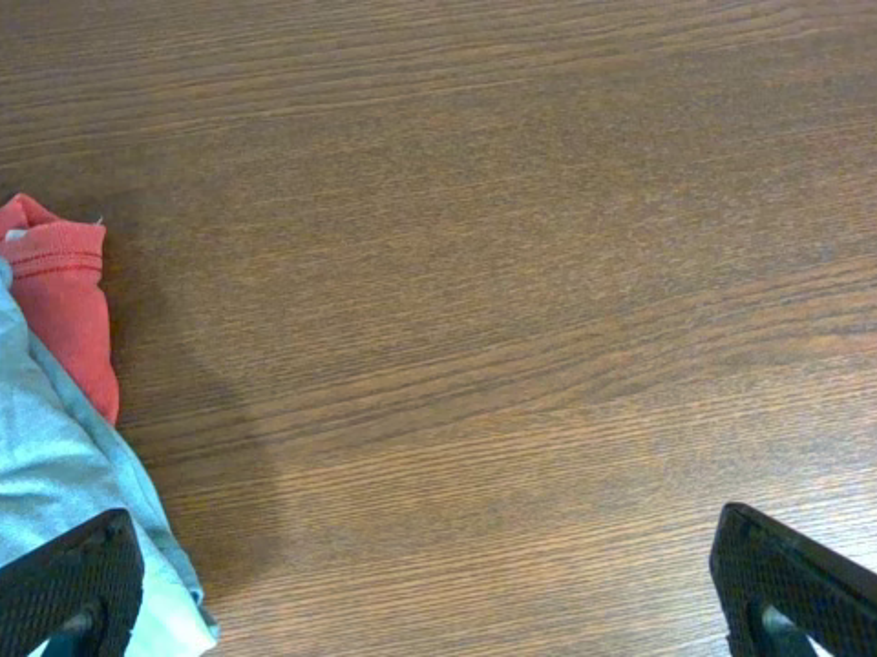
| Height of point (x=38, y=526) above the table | 6 cm |
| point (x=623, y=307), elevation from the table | 0 cm |
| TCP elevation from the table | 18 cm |
